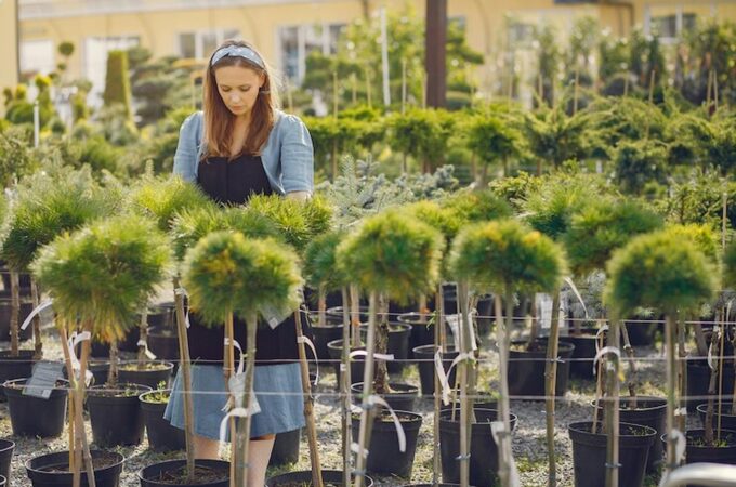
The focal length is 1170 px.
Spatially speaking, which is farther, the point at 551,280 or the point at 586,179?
the point at 586,179

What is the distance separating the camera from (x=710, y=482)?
2590mm

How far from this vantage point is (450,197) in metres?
3.97

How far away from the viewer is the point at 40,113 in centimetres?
1222

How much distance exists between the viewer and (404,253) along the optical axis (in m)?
3.04

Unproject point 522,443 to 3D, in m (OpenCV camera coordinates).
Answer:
(0.72, 0.93, 5.43)

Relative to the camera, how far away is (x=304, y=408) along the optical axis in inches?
156

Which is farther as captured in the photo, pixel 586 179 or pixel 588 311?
pixel 588 311

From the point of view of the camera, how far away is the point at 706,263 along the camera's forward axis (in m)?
3.07

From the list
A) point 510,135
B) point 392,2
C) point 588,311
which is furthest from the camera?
point 392,2

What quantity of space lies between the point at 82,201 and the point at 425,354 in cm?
296

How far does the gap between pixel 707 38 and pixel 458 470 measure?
10426mm

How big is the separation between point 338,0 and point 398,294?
75.1 ft

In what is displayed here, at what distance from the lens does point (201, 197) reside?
3707 mm

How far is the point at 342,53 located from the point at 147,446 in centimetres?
1444

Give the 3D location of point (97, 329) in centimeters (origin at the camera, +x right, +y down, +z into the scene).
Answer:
(-74, 24, 321)

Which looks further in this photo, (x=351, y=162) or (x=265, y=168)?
(x=351, y=162)

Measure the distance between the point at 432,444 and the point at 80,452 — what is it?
2.06 m

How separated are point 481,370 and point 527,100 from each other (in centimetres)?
1185

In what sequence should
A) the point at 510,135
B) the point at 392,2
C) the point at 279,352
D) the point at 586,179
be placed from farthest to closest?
the point at 392,2 > the point at 510,135 > the point at 586,179 > the point at 279,352

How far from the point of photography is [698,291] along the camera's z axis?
3018mm

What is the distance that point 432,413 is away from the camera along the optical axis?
5.94 m

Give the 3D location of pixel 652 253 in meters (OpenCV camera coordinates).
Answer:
(0.73, 0.03, 3.01)
